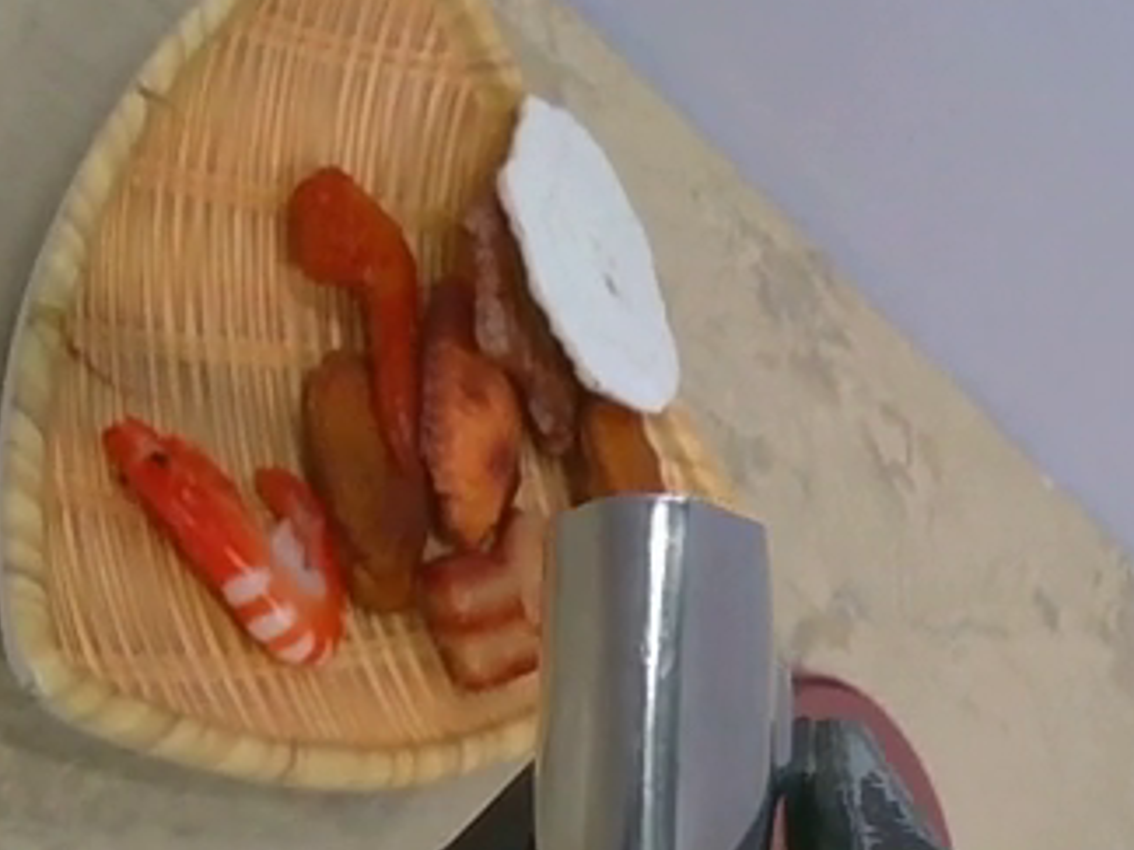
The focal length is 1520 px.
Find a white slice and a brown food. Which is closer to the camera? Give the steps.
White slice: at (582, 236), depth ≈ 42.1 cm
Brown food: at (365, 484), depth ≈ 38.0 cm
Depths: 38.0 < 42.1
Closer to the camera: brown food
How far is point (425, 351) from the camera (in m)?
0.400
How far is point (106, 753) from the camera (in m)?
0.331
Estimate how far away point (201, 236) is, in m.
0.364
